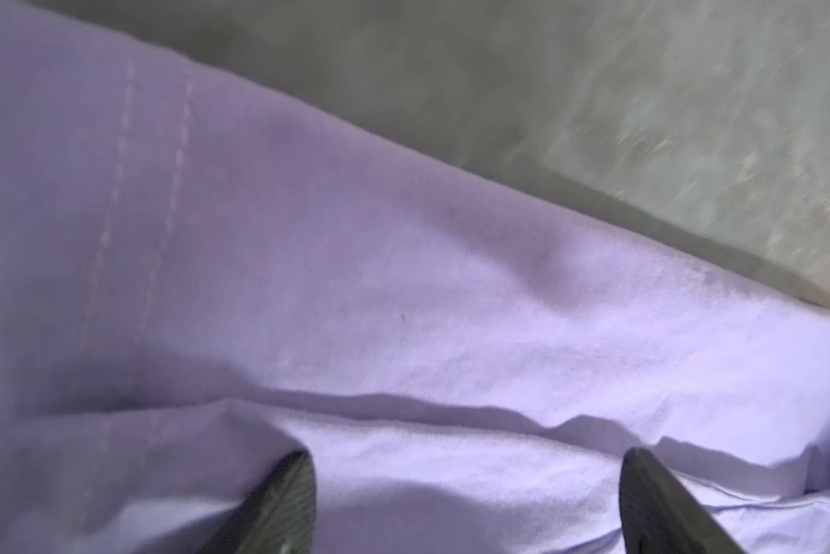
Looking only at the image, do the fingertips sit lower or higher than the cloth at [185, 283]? lower
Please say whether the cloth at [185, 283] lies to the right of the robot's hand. no
